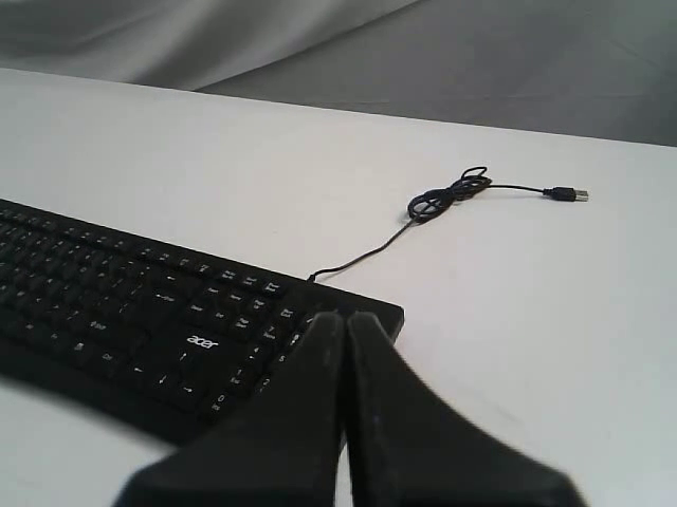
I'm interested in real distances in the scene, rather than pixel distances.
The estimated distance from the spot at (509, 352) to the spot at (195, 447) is 33.1 cm.
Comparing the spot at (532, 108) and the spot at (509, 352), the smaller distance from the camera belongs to the spot at (509, 352).
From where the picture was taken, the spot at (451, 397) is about 33.0 cm away.
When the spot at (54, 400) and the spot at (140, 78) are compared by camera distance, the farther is the spot at (140, 78).
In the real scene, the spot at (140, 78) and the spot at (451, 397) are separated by 122.9 cm, point to point.
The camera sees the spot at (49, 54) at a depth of 133.1 cm.
